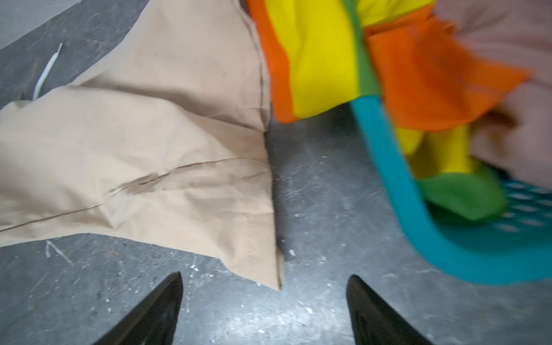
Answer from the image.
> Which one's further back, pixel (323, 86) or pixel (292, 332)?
Pixel (292, 332).
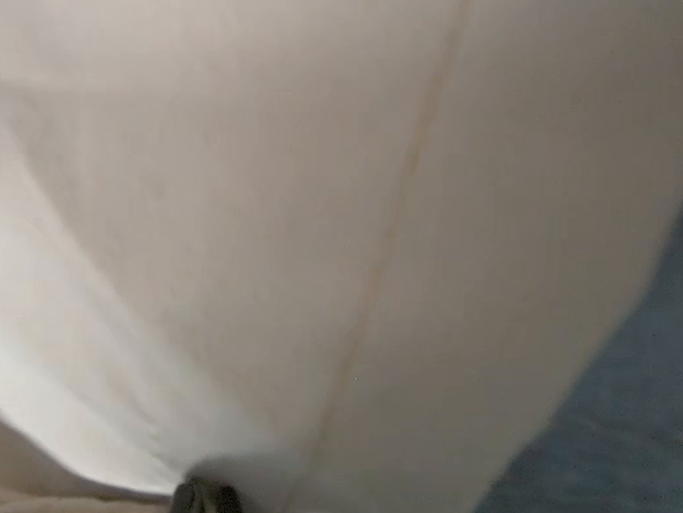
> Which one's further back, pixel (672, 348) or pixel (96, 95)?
Pixel (672, 348).
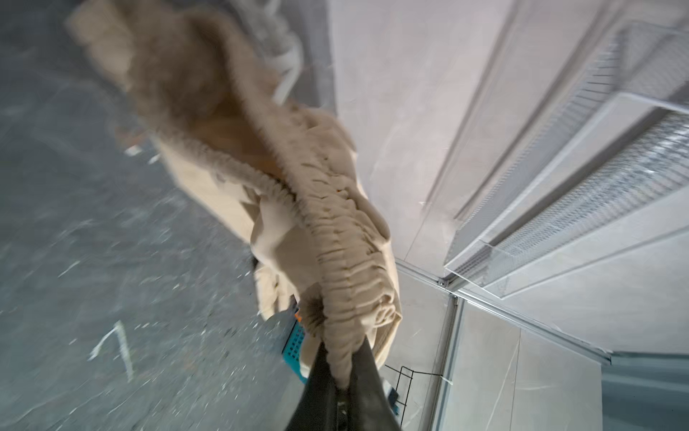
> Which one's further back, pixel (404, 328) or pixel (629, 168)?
Pixel (404, 328).
